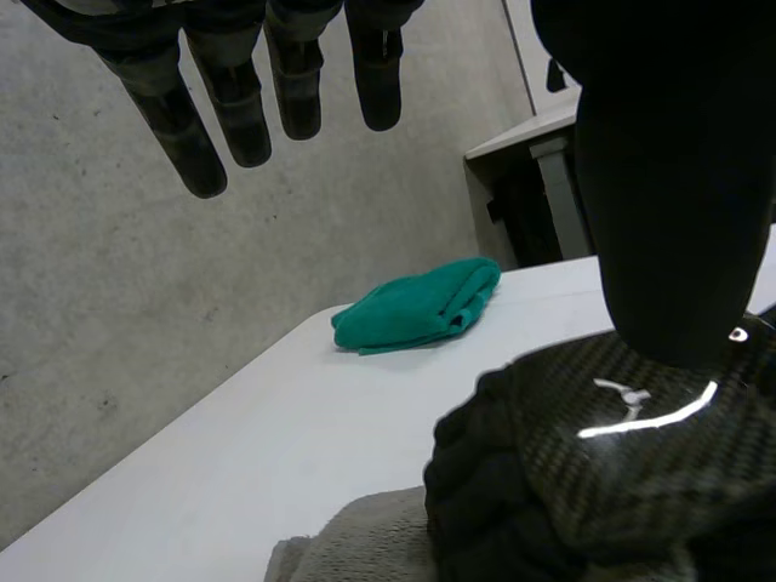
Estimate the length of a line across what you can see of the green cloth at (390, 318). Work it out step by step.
True span ≈ 23.3 cm
Opposite edges: (334, 335), (494, 288)
Span in the image = √((494 − 334)² + (335 − 288)²) = 167 px
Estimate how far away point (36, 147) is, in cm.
61.0
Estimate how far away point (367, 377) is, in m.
0.58
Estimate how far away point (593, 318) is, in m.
0.51
